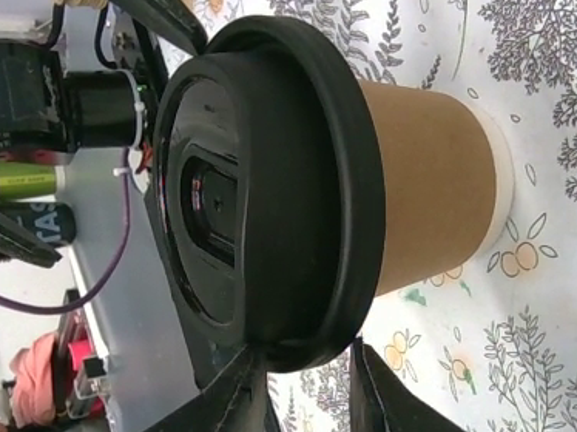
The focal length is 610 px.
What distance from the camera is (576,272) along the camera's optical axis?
18.6cm

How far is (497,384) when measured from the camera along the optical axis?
21.8 centimetres

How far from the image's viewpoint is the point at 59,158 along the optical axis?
48.6cm

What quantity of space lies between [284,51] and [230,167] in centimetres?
2.9

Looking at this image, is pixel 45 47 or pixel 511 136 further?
pixel 45 47

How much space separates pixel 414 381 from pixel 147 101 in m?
0.342

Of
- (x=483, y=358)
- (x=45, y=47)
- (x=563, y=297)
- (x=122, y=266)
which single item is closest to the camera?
(x=563, y=297)

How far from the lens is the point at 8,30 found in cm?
81.3

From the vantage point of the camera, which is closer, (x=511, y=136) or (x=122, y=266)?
(x=511, y=136)

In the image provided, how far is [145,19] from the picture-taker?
0.169 meters

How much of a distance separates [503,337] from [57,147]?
1.228 feet

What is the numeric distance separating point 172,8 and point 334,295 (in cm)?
8.7

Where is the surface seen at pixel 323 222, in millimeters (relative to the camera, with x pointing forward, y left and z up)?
(126, -7, -2)

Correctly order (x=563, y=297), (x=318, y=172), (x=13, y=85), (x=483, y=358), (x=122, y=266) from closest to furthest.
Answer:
(x=318, y=172) → (x=563, y=297) → (x=483, y=358) → (x=13, y=85) → (x=122, y=266)

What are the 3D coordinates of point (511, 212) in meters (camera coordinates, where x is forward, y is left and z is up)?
(0.207, -0.077, 0.001)

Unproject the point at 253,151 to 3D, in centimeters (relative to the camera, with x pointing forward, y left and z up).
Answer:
(12.2, 0.7, 1.2)

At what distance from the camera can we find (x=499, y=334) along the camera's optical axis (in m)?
0.216

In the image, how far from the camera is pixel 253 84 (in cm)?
12.9

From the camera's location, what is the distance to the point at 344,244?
0.124 metres

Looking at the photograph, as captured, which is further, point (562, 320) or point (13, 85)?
point (13, 85)

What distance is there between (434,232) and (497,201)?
4.4 cm

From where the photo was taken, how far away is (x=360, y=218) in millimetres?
123

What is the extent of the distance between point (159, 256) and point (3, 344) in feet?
6.387
